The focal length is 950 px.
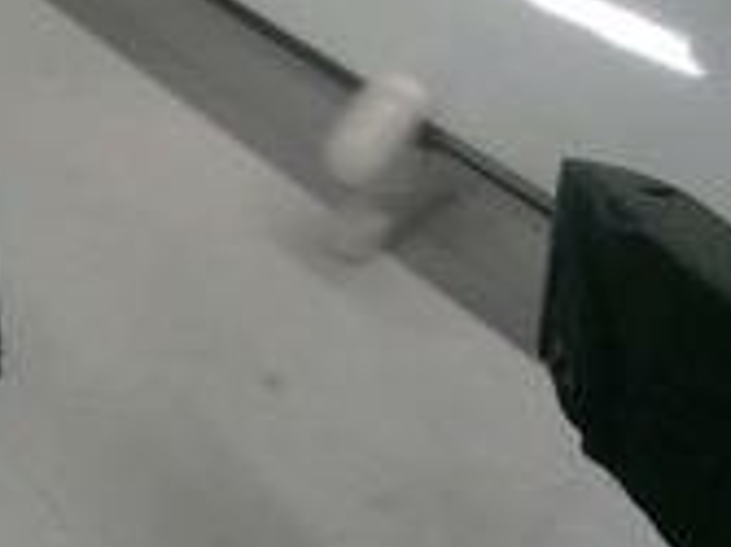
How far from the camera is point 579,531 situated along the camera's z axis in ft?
0.548

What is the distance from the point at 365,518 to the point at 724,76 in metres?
0.091

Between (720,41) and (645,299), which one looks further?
(720,41)

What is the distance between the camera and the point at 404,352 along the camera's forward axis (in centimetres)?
18.5

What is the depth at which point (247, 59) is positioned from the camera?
0.760 feet

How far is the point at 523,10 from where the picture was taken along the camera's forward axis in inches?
6.75

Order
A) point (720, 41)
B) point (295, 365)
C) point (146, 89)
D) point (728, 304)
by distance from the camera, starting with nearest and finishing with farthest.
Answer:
point (728, 304) < point (720, 41) < point (295, 365) < point (146, 89)

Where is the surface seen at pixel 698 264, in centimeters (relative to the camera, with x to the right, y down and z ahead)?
(2.6, -0.1, 8.4)

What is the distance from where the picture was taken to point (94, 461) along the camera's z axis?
0.553 feet

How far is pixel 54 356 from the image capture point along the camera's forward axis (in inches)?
7.12

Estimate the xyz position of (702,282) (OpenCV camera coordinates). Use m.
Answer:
(0.026, 0.000, 0.083)

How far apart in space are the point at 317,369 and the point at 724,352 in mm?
108

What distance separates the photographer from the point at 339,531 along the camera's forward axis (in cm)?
16.5

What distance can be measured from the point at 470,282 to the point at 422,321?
13 millimetres

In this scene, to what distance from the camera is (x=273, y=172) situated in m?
0.210

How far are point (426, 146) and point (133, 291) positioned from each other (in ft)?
0.213

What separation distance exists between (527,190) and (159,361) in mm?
74

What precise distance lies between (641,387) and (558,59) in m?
0.090

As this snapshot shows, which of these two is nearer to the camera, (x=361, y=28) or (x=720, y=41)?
(x=720, y=41)

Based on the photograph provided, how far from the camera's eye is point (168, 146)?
0.703 ft

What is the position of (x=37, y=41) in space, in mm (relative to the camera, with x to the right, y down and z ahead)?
(-86, -60, 235)

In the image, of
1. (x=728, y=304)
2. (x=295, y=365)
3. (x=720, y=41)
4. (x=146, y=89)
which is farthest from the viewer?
(x=146, y=89)

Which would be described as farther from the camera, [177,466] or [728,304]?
[177,466]
